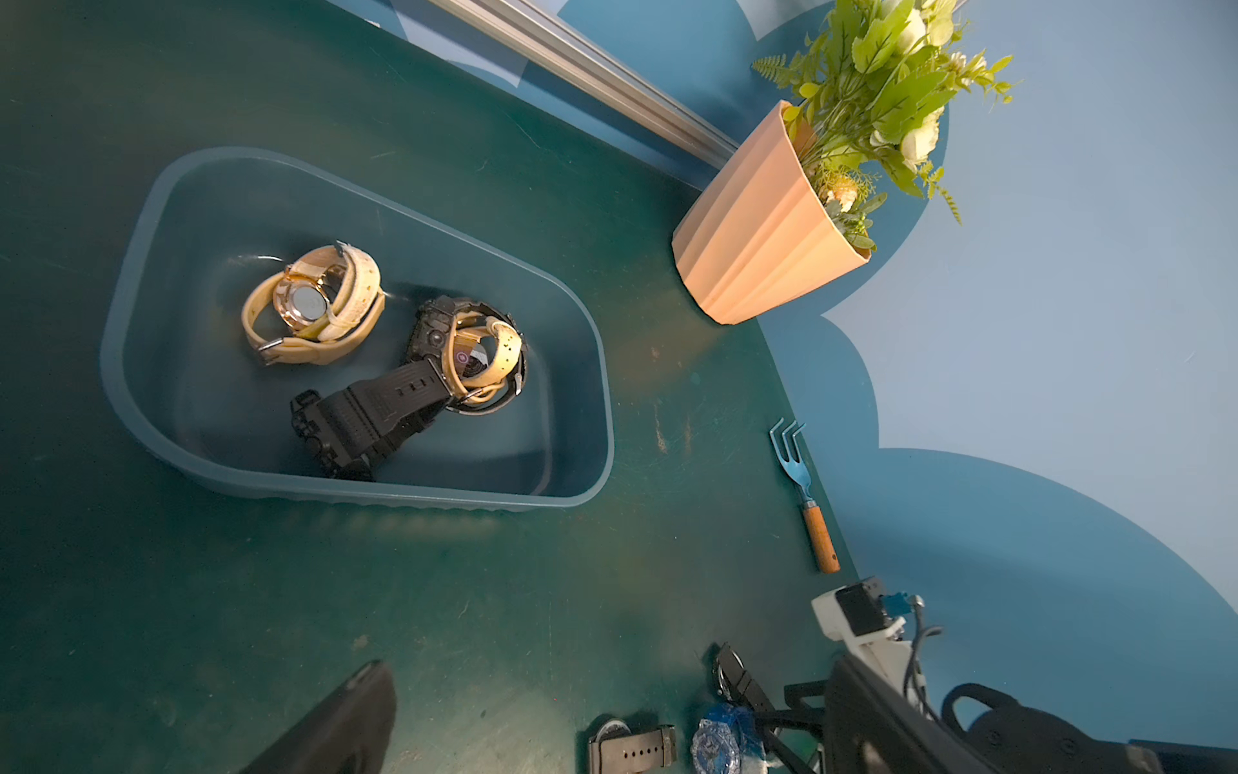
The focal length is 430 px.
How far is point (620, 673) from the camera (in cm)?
32.0
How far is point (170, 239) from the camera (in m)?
0.188
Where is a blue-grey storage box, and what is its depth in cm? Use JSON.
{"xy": [238, 205], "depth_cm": 22.0}
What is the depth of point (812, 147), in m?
0.494
